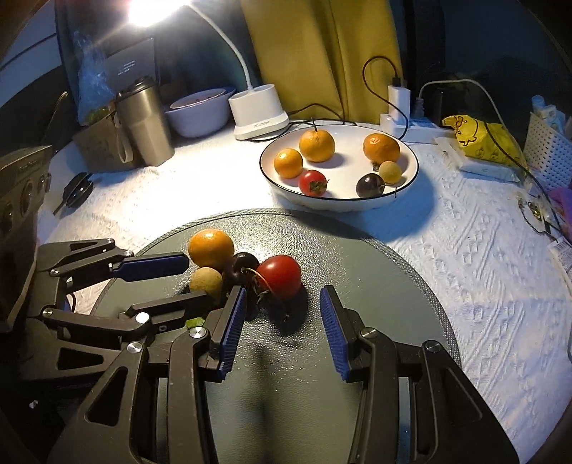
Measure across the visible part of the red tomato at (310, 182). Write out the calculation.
Physical size ~ 2.6 cm
Opposite edges: (298, 181), (326, 185)
Size in the image = sqrt((326 - 298)**2 + (185 - 181)**2) = 28 px
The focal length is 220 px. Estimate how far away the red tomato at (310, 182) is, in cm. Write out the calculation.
Distance = focal length * physical size / size in the image = 220 * 2.6 / 28 = 20.4 cm
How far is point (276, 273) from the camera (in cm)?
13.2
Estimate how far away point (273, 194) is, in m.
0.234
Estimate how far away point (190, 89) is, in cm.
41.9
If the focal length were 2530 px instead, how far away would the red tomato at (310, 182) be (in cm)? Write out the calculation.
Distance = focal length * physical size / size in the image = 2530 * 2.6 / 28 = 234.9 cm
